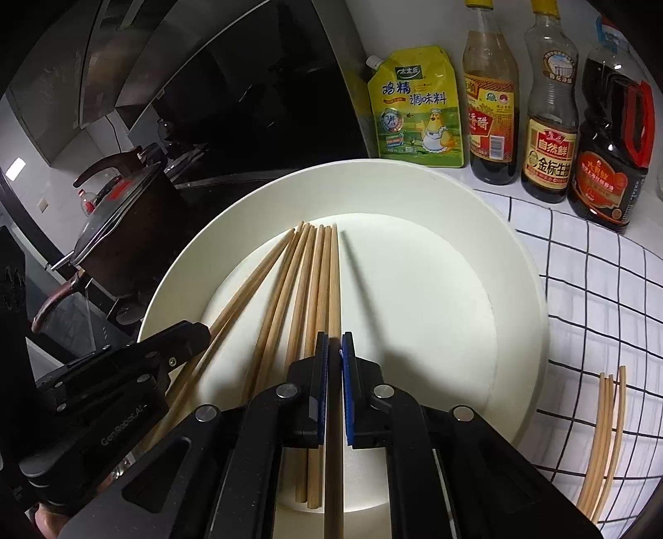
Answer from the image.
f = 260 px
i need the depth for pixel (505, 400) about 0.097 m
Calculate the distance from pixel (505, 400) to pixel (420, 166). about 0.172 m
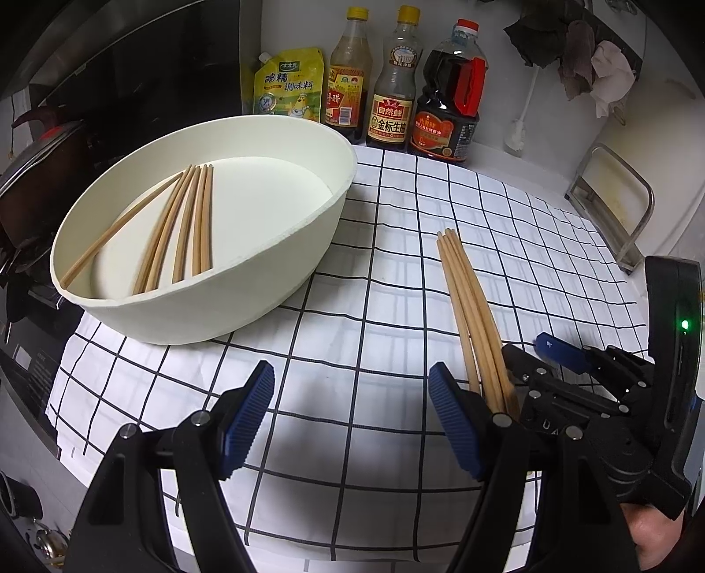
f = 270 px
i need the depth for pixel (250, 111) about 0.370 m
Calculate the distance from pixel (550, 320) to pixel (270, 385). about 0.264 m
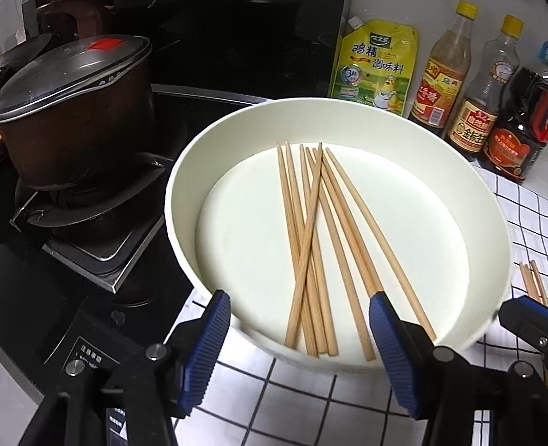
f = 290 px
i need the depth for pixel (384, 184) about 0.307 m
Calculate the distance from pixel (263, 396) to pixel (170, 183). about 0.166 m
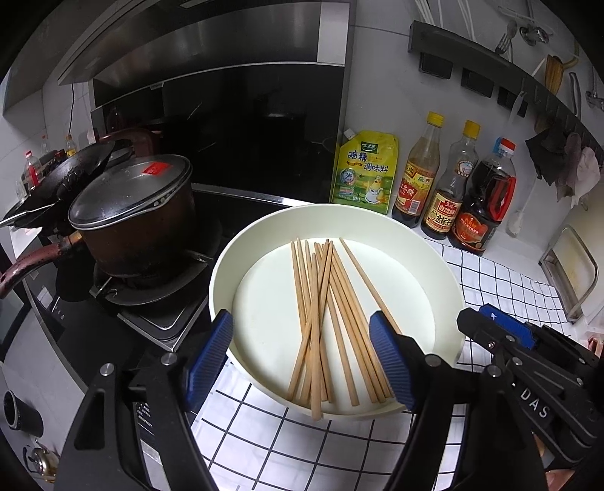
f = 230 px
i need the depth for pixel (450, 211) about 0.387 m
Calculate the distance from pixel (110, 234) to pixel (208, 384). about 0.216 m
